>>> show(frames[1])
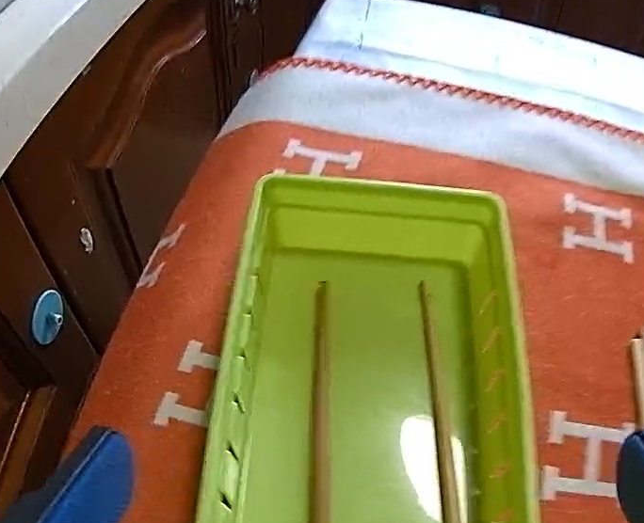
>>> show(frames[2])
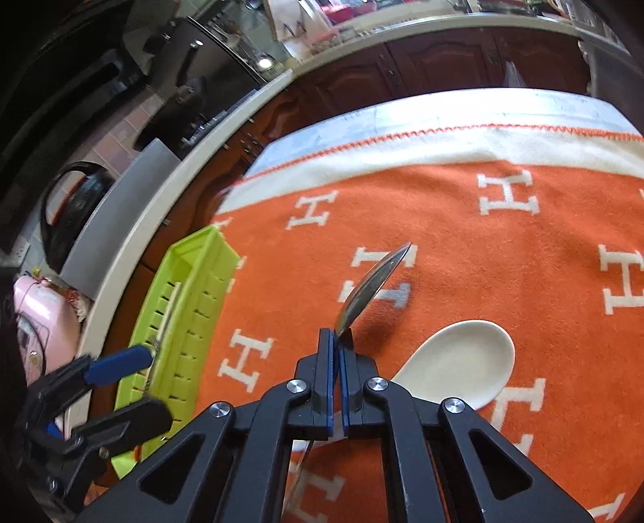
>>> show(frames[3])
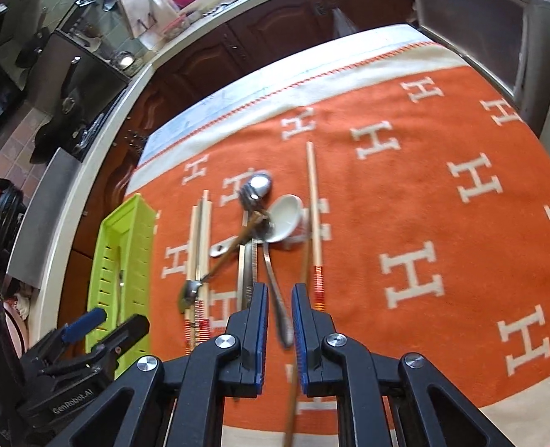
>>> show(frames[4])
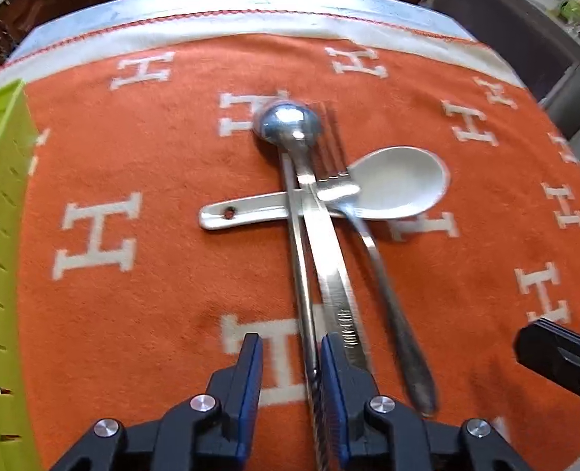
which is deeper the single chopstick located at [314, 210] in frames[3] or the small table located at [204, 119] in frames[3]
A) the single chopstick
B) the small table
B
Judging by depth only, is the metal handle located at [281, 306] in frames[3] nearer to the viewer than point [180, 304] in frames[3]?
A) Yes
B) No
A
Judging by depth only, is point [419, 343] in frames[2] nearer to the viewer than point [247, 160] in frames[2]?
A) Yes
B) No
A
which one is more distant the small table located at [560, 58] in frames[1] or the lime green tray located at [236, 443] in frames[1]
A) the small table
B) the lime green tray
A
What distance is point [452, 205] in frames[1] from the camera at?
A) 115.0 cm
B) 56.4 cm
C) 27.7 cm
C
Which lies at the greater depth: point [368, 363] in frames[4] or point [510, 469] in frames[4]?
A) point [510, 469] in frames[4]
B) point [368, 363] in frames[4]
B
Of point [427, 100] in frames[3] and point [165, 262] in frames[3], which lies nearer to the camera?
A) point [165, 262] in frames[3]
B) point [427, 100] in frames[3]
B
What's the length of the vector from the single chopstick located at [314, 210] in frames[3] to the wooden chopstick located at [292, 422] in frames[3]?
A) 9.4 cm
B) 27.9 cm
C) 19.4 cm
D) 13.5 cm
C
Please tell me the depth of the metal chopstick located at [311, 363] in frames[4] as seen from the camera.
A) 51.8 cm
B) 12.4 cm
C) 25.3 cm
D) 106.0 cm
B
